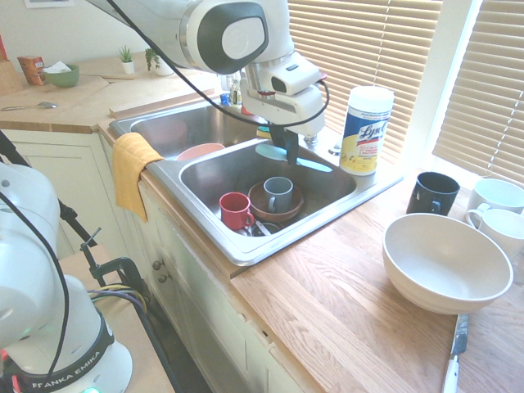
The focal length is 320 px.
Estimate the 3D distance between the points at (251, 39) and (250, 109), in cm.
21.5
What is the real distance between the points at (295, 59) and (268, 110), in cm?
11.0
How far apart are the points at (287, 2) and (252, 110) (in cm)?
21.0
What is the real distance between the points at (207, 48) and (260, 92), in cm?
15.7
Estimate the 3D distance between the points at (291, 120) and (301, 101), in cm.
6.0
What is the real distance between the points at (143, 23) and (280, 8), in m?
0.189
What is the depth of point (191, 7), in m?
0.412
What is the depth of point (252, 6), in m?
0.404
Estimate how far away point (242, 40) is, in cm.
41.1
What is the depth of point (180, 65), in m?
0.490
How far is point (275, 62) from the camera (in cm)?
48.6
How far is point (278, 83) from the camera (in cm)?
48.7
